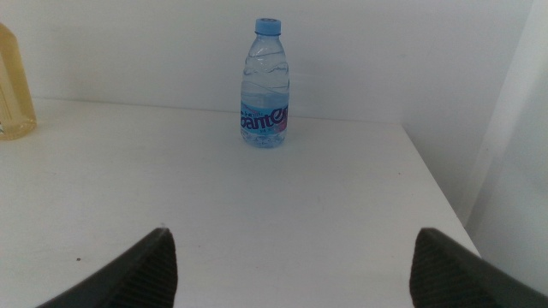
Operator: I'm wondering how far point (220, 144) is from point (198, 259). (in m) Number only.
Robot: 0.227
Operator: Which one is more distant from the lens: point (204, 67) or point (198, 259)?
Robot: point (204, 67)
Operator: Less than 0.3 m from the camera: is that where point (479, 132) is?
Robot: No.
Operator: distance camera point (28, 29)
(in m) Number only.
Robot: 0.585
